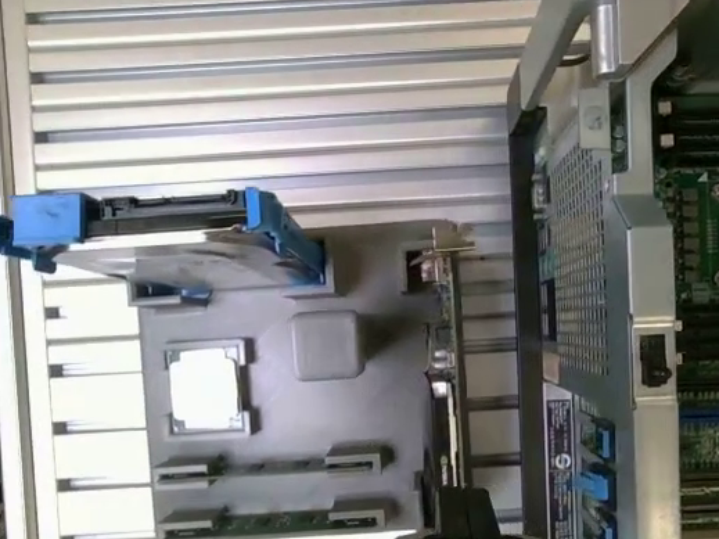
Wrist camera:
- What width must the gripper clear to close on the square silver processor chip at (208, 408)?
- My estimate is 47 mm.
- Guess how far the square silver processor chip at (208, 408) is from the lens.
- I'd say 354 mm.
